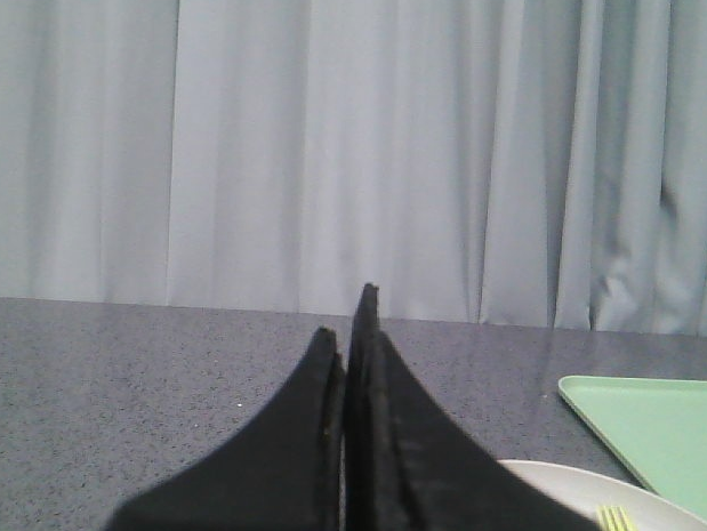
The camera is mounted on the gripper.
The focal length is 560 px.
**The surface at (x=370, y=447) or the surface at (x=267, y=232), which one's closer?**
the surface at (x=370, y=447)

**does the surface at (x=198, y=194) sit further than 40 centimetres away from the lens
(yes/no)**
yes

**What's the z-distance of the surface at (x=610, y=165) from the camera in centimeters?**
78.7 centimetres

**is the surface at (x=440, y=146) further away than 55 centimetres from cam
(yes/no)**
yes

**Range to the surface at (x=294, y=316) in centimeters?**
78.1 centimetres

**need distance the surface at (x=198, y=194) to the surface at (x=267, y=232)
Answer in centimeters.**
10.5 centimetres

